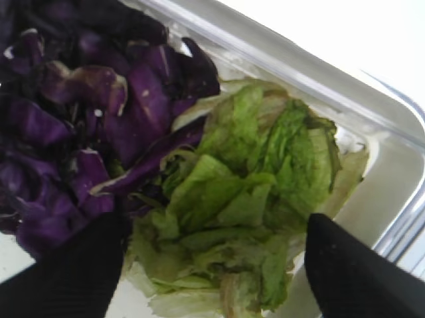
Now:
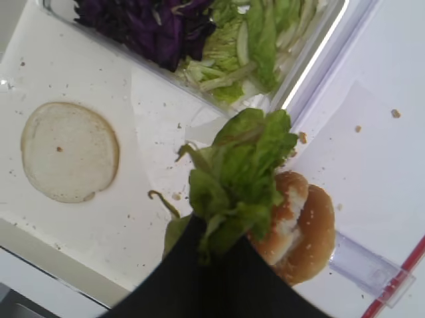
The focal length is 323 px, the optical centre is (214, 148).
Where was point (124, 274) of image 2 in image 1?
out of view
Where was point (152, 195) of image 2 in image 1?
out of view
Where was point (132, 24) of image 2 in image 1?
[23, 209]
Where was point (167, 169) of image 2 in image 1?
out of view
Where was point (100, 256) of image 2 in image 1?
out of view
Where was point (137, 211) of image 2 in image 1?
out of view
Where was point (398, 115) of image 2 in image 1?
out of view
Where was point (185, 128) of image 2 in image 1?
out of view
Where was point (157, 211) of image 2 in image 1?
out of view
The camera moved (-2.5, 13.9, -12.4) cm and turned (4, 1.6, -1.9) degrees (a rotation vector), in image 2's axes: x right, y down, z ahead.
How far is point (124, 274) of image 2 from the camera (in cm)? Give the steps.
In image 1: out of view, so can't triangulate
Depth by eye ≈ 33.2 cm
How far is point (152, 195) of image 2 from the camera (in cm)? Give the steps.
In image 1: out of view, so can't triangulate
Depth by eye ≈ 31.6 cm
